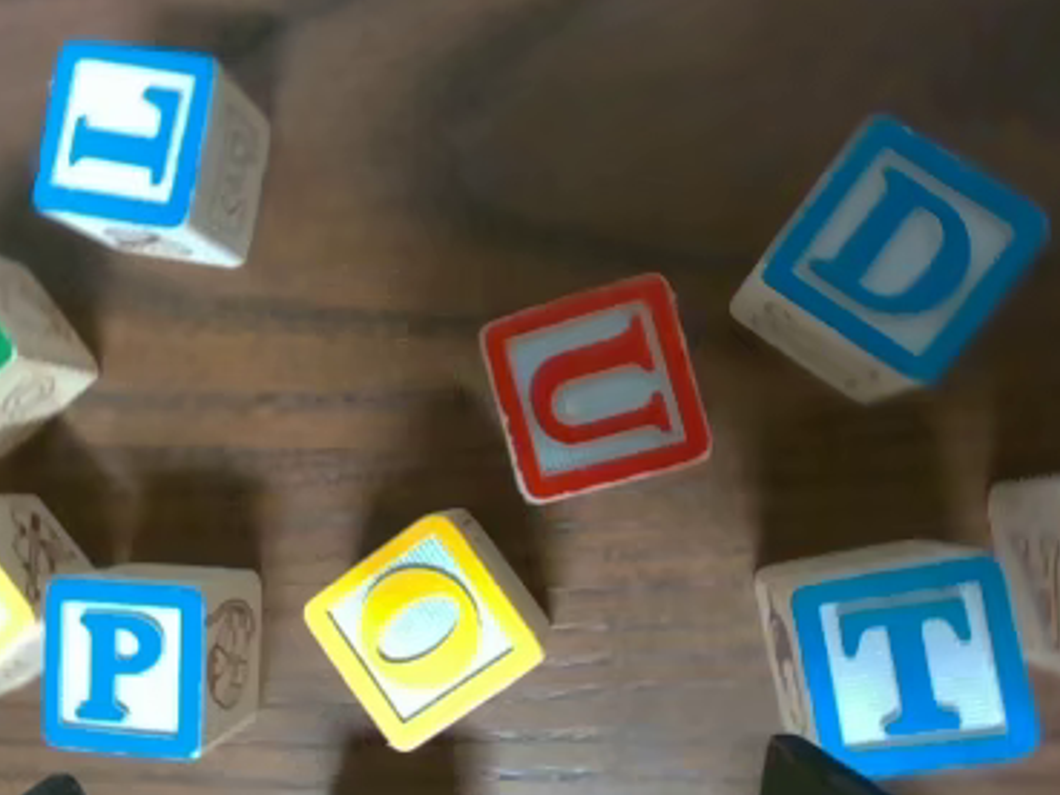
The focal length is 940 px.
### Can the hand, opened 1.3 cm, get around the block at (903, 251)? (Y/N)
N

